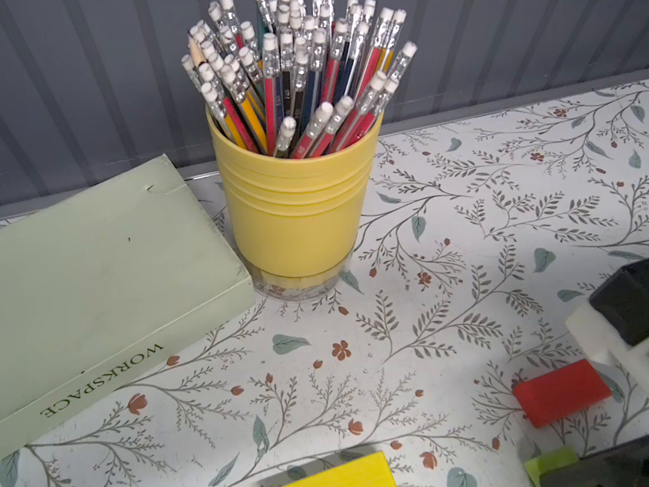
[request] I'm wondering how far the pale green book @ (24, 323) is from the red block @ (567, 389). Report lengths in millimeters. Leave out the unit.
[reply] 421
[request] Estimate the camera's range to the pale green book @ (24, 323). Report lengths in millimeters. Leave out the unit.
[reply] 305
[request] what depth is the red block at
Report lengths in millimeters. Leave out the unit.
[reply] 290
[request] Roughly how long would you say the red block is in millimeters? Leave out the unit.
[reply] 65
